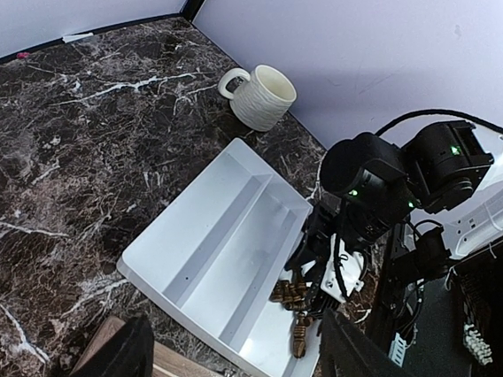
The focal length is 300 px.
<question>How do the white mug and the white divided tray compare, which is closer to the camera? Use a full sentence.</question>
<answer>Of the white mug and the white divided tray, the lower depth value goes to the white divided tray.</answer>
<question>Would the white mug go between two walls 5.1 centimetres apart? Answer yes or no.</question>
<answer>no</answer>
